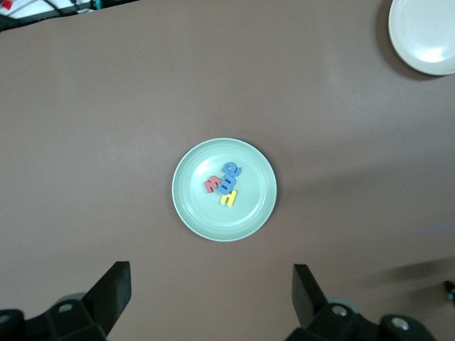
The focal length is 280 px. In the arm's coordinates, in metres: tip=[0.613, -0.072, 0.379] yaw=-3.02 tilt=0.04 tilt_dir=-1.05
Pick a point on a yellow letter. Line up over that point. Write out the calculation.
Yellow letter: at (228, 197)
Going straight down, the gripper lands at: (228, 196)
Offset right in the image ~ 0.001 m
Offset up in the image ~ -0.003 m
Image right, in the arm's axes = (cos(yaw), sin(yaw)) = (cos(-3.02), sin(-3.02)) = (-0.993, -0.121)
Image up, in the arm's axes = (-sin(yaw), cos(yaw)) = (0.121, -0.993)
Move = offset right * image right + offset up * image up = 0.001 * (-0.993, -0.121) + (-0.003) * (0.121, -0.993) = (-0.001, 0.003) m
New position = tip + move = (0.613, -0.072) + (-0.001, 0.003) = (0.612, -0.069) m
Length of the move = sqrt((-0.001)**2 + 0.003**2) = 0.003 m
Lined up to begin with (within 0.02 m)? 0.003 < 0.02, so yes
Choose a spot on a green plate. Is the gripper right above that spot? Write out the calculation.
Green plate: at (187, 209)
Going straight down, the gripper lands at: (228, 196)
Offset right in the image ~ -0.082 m
Offset up in the image ~ -0.024 m
Image right, in the arm's axes = (cos(yaw), sin(yaw)) = (cos(-3.02), sin(-3.02)) = (-0.993, -0.121)
Image up, in the arm's axes = (-sin(yaw), cos(yaw)) = (0.121, -0.993)
Move = offset right * image right + offset up * image up = -0.082 * (-0.993, -0.121) + (-0.024) * (0.121, -0.993) = (0.079, 0.034) m
New position = tip + move = (0.613, -0.072) + (0.079, 0.034) = (0.692, -0.038) m
Length of the move = sqrt(0.079**2 + 0.034**2) = 0.086 m
Lined up (within 0.02 m)? 0.086 >= 0.02, so no
